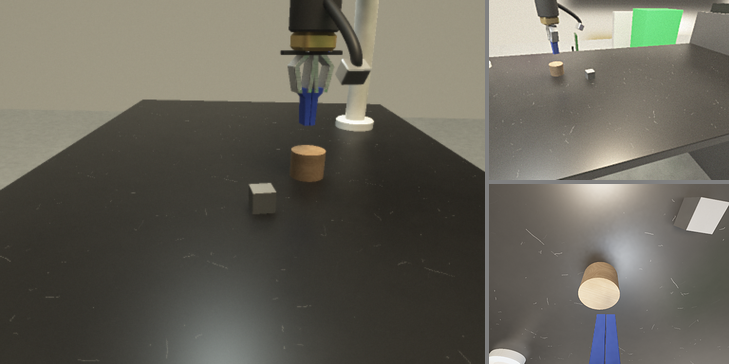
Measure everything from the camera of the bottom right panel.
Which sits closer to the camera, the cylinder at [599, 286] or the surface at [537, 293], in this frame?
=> The cylinder at [599, 286]
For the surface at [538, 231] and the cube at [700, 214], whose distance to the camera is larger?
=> The surface at [538, 231]
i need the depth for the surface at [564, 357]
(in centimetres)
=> 33.5 cm
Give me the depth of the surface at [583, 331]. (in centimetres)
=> 27.4 cm
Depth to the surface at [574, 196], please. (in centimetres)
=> 14.0 cm
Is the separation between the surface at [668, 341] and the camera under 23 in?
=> Yes
